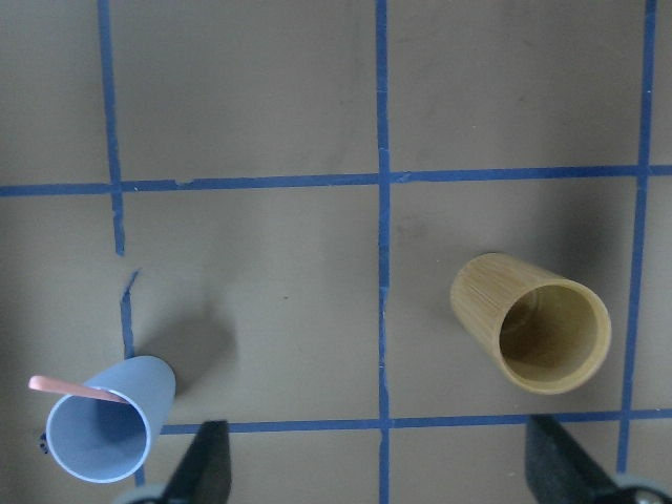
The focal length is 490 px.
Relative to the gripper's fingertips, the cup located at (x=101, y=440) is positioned 214mm to the left, 130mm down and 241mm forward.
